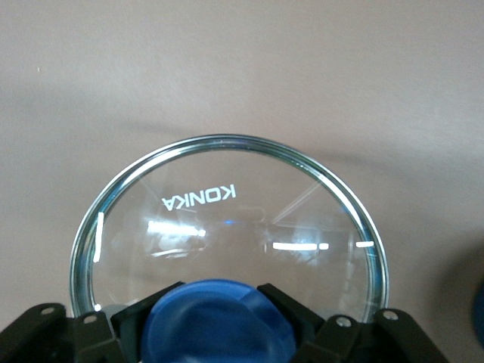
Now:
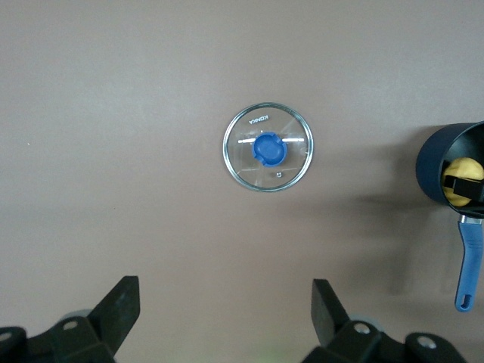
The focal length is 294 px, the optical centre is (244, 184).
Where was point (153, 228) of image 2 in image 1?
[12, 298]
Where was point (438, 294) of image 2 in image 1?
out of view
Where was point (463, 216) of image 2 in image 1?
out of view
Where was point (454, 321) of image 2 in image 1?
out of view
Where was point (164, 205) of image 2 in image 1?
[32, 267]
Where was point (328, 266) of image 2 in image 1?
out of view
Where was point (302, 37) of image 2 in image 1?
[313, 19]
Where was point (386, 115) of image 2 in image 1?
[443, 196]
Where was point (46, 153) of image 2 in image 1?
out of view
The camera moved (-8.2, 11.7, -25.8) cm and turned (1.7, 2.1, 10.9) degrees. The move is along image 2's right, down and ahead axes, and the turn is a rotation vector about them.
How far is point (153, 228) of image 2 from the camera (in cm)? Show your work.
Same point in image 1: (12, 298)
Lens distortion: small
Corrected for the turn = (12, 298) rotated by (-1.7, -2.1, -10.9) degrees = (19, 357)
Disparity in x = 19 - 153 = -134 px
Pixels from centre = 19 - 244 = -225 px
Depth = (focal length · move right - pixels from centre · move ahead) / disparity = (294 · (-8.2) - (-225) · (-25.8)) / (-134) = (-2410.8 - 5805) / (-134) = -8215.8 / (-134) = 61.3 cm
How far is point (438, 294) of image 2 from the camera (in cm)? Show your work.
Same point in image 1: out of view, so can't triangulate
Depth by eye ≈ 62.7 cm
